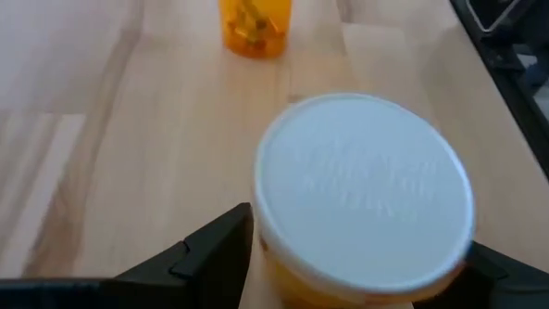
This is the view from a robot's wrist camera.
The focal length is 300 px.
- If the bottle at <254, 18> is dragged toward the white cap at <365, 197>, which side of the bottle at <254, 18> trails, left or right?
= left
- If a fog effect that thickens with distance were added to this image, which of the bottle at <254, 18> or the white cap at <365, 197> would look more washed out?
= the bottle
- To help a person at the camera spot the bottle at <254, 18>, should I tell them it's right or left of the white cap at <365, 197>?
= left
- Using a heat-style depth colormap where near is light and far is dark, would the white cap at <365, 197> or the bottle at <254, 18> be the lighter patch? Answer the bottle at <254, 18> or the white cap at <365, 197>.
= the white cap
